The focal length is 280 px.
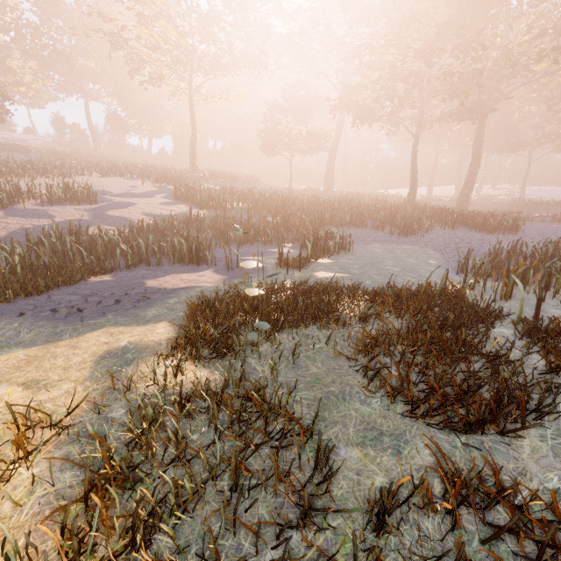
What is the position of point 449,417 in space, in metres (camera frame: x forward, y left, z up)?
(3.30, -1.98, -1.61)

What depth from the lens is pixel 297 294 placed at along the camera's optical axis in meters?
7.43

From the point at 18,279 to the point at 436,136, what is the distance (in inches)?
2316

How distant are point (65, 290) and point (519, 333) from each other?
11.6 m

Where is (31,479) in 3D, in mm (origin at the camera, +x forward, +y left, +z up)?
(2664, 2360, -1886)

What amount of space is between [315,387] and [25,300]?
8303 mm

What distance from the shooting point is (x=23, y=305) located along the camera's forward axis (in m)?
7.30

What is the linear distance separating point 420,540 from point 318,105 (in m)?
42.2

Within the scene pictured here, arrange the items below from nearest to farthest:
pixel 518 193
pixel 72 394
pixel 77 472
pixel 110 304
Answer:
1. pixel 77 472
2. pixel 72 394
3. pixel 110 304
4. pixel 518 193

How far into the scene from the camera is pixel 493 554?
214 centimetres

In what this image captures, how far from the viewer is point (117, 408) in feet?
12.7

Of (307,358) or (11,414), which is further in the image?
(307,358)

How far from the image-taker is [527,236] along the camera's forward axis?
67.2 feet

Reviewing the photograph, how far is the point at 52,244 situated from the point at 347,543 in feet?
46.1

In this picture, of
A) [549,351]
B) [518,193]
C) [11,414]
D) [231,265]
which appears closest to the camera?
[11,414]

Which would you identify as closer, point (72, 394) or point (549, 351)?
point (72, 394)

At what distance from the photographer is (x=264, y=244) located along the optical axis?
16203 mm

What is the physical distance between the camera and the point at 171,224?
679 inches

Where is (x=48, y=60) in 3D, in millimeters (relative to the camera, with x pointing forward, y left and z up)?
(47469, 39236, 37159)

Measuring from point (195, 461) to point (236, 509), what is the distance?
1018mm

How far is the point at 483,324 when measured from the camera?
6.11m

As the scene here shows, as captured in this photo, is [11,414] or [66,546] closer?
[66,546]

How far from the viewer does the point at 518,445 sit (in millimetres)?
3172
